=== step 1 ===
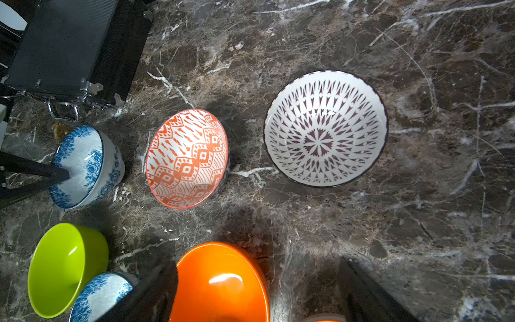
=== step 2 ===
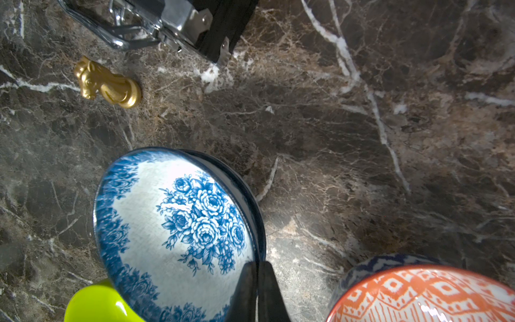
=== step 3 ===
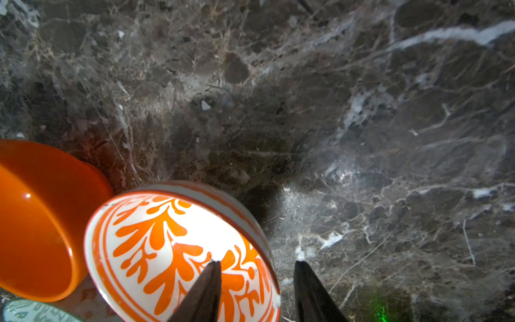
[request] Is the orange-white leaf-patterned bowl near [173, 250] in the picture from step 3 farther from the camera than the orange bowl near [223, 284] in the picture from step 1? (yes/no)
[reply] No
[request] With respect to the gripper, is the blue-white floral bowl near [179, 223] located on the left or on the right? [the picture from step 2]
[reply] Left
